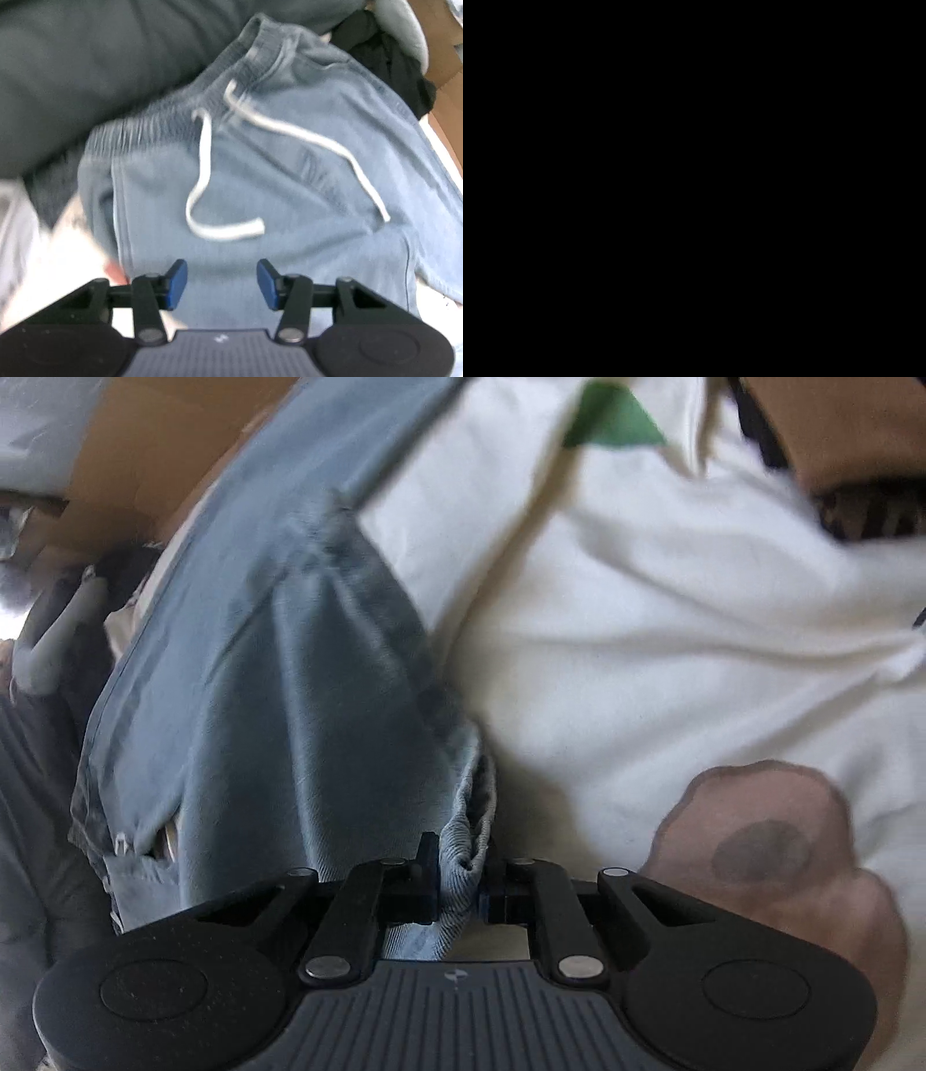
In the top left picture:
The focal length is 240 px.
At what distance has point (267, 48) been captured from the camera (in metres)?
0.30

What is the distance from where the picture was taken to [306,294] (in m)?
0.08

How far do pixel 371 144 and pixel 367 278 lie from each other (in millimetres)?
206

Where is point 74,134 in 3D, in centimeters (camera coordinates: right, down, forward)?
(-19.1, -7.0, 24.2)

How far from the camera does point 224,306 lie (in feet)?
0.73

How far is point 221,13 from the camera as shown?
0.768 ft

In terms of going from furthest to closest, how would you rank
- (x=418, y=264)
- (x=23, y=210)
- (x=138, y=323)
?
(x=418, y=264)
(x=23, y=210)
(x=138, y=323)

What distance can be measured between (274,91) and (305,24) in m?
0.14

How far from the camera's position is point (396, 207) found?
0.30 meters

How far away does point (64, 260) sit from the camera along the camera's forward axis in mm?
201

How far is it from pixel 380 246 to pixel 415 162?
0.19 meters

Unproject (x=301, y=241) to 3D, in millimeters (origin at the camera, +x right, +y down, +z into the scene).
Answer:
(79, 58, 257)

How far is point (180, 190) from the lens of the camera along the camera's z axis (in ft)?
0.83

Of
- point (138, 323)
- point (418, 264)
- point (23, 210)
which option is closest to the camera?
point (138, 323)

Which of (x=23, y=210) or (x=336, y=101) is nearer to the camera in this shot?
(x=23, y=210)

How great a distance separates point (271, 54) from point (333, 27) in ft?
0.50

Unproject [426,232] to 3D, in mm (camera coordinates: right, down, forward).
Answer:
(343, 67, 308)

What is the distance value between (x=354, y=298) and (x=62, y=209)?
28.6cm

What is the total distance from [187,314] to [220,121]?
0.23 metres

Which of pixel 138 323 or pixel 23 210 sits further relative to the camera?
pixel 23 210

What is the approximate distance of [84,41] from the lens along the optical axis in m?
0.17

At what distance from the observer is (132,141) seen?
244 mm
